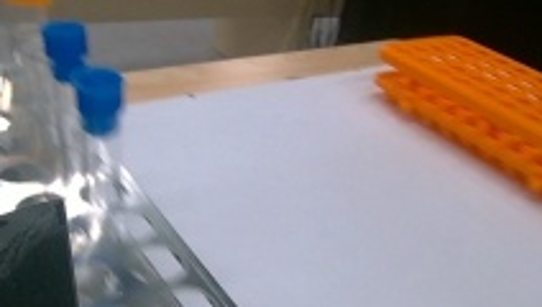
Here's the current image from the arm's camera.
**Okay, the point at (492, 287) versus the point at (371, 118): which one's closer to the camera?**
point at (492, 287)

**Tell me if the point at (540, 239) is beyond 20 cm from the camera.**
yep

**Which is further off, the point at (497, 218) or the point at (223, 264)?**
point at (497, 218)

**how far the point at (371, 118) from the point at (540, 239)
Give it in cm. No need to be exact. Digits only.**
18

**delta depth the point at (489, 147) vs the point at (274, 246) (cm)? No need to be exact. Digits only.**
12

**The point at (489, 147) from the point at (274, 246), distance (cm)? No need to be exact. Digits only.**
22

**Could you work out the distance between the point at (492, 287) and the point at (497, 218) (cm)? No need to be exact. Digits only.**
8

